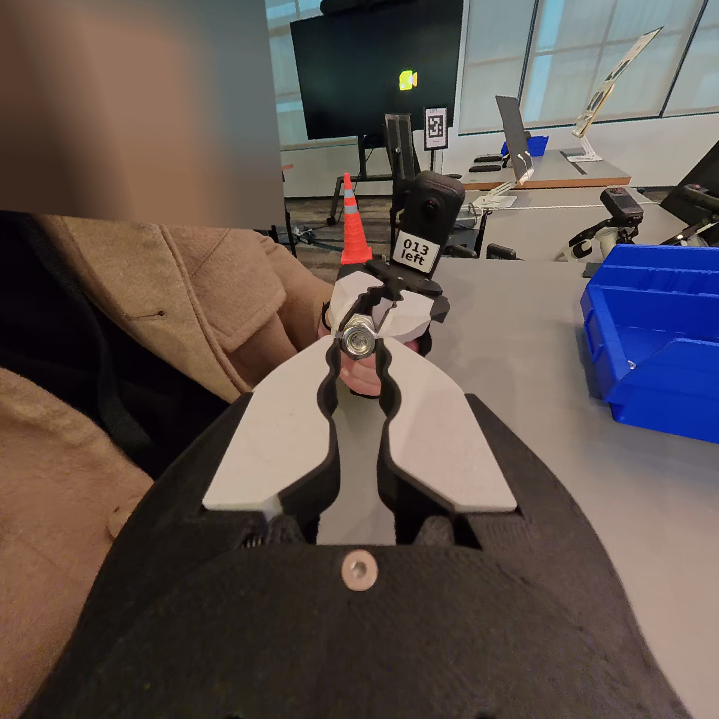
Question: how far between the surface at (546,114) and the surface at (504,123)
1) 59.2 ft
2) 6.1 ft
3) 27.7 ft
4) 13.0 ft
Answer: 4

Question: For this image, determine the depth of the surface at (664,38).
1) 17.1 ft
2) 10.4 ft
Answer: 2

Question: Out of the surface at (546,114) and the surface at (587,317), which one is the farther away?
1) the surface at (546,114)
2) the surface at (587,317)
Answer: 1

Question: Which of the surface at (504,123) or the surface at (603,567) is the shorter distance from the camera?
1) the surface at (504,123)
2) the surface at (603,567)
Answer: 2

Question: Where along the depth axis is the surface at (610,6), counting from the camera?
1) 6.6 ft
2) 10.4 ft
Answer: 2

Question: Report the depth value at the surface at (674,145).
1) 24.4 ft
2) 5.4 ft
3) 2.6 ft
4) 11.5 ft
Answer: 4

